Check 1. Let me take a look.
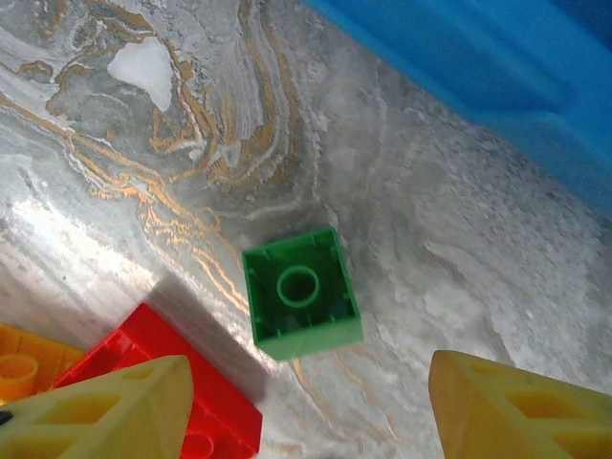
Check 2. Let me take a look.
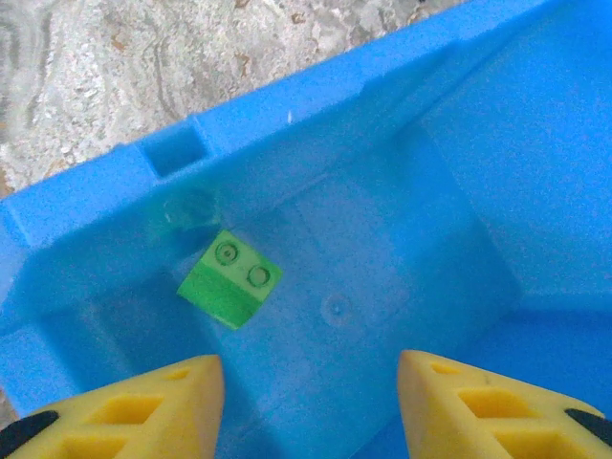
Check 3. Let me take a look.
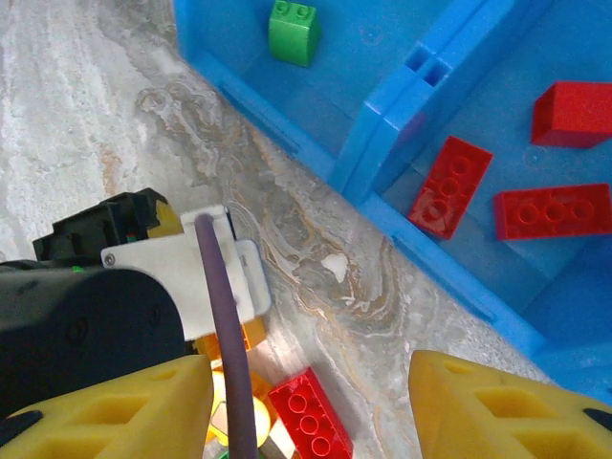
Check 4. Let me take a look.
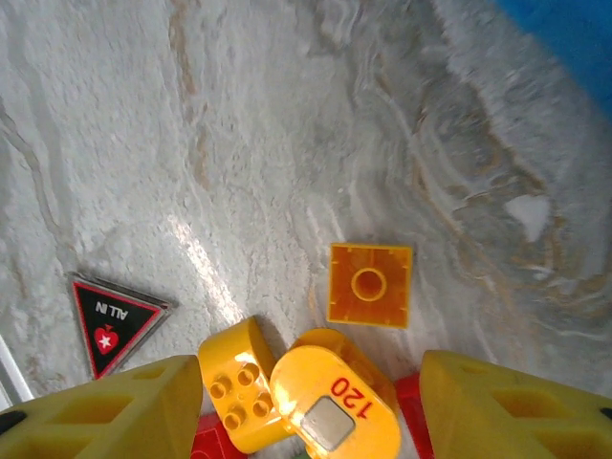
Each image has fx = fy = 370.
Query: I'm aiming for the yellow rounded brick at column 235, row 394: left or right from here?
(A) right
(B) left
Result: (B) left
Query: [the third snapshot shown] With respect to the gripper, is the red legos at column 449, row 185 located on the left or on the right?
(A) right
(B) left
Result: (A) right
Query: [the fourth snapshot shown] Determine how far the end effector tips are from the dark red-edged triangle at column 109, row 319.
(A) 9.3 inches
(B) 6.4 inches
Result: (B) 6.4 inches
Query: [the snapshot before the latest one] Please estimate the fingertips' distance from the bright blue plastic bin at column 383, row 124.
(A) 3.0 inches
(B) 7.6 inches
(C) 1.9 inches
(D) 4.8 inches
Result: (D) 4.8 inches
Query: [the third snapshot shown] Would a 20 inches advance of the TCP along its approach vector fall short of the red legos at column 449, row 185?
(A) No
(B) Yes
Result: (A) No
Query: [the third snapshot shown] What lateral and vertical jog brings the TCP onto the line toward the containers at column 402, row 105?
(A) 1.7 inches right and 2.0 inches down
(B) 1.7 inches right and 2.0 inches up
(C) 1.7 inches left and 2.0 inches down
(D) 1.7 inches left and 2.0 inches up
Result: (B) 1.7 inches right and 2.0 inches up
